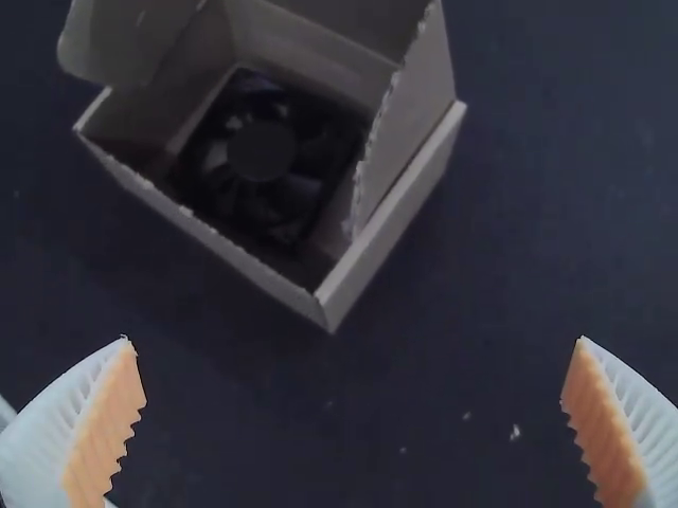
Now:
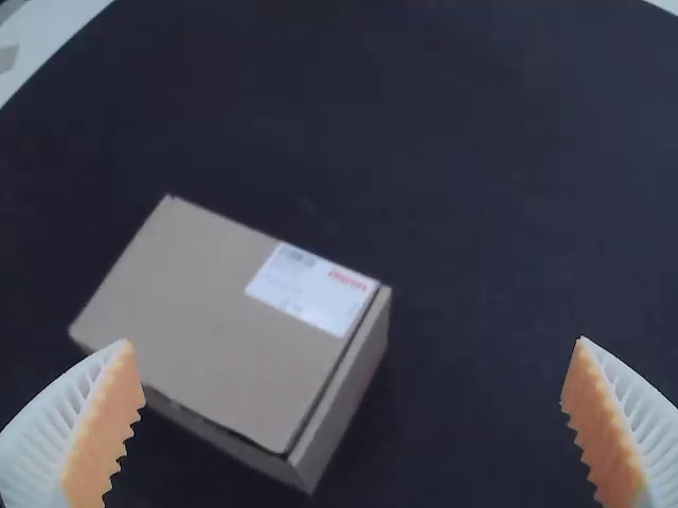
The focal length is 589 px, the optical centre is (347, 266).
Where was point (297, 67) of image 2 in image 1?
out of view
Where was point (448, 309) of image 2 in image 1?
[518, 140]
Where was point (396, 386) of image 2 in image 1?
[450, 217]
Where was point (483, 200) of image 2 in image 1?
[567, 34]
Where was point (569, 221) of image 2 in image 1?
[654, 81]
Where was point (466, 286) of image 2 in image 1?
[540, 119]
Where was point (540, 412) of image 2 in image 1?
[604, 282]
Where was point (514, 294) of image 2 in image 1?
[591, 141]
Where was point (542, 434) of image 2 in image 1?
[602, 308]
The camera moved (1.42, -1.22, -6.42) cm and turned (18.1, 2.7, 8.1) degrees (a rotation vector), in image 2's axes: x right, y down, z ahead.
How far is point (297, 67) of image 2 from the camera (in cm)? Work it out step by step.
In image 1: out of view, so can't triangulate
Depth by eye ≈ 63.3 cm
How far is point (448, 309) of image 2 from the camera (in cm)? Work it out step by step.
In image 1: (518, 140)
Lens distortion: too large to triangulate
Depth by eye ≈ 45.5 cm
